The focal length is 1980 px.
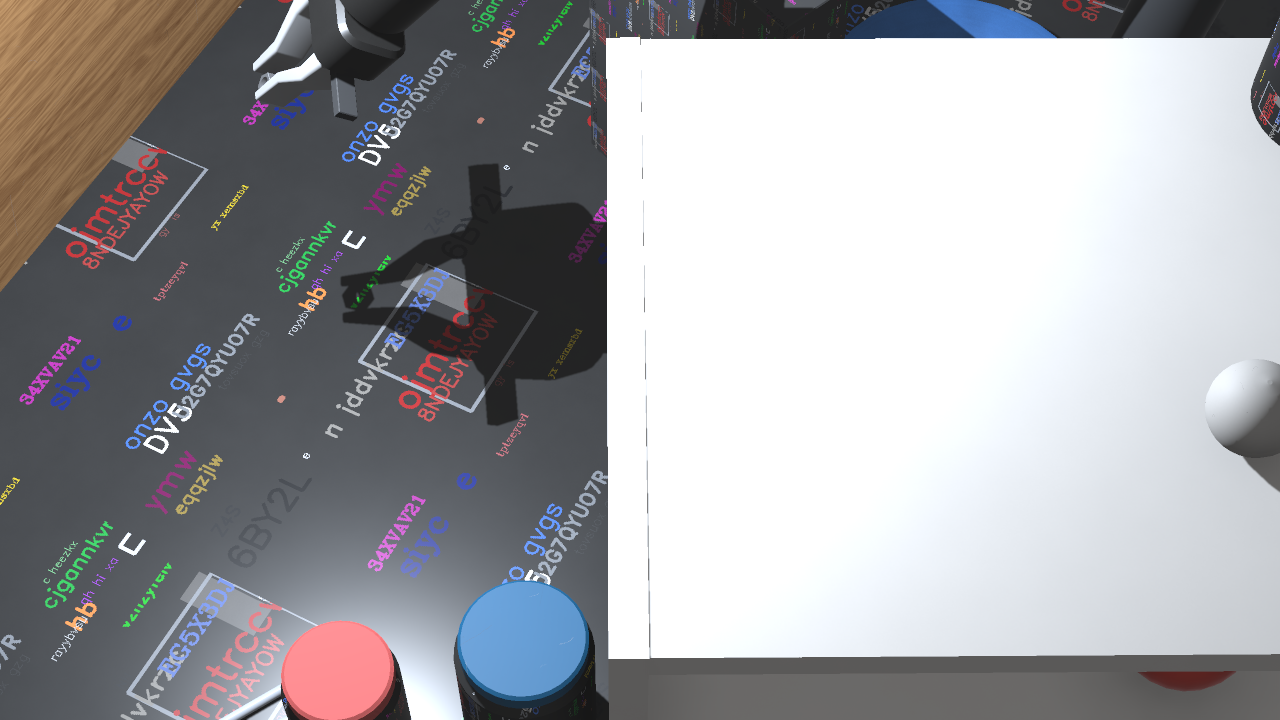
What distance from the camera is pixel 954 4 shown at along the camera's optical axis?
61.67 inches

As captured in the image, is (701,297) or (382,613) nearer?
(701,297)

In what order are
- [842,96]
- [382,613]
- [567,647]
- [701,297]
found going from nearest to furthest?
[701,297]
[842,96]
[567,647]
[382,613]

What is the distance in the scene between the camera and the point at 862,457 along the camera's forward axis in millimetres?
806

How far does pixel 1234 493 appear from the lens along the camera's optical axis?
31.43 inches

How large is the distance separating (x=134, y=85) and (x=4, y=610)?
419mm

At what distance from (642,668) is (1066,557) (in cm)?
17.4

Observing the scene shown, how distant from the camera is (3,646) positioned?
128.1 cm

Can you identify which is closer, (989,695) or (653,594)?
(653,594)

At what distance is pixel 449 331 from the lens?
1417 millimetres

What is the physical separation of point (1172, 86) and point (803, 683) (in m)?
0.325

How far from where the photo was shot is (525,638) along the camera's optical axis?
1.158m

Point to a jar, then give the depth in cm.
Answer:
[525,656], 115.2 cm

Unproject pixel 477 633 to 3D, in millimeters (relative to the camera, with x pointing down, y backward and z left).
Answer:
(160, -1159, 95)

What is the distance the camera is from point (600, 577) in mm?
1312

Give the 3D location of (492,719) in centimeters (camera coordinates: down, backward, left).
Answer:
(21.2, -116.4, 8.7)

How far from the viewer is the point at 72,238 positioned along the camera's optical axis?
1.458 meters

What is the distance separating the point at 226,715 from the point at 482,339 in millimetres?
326
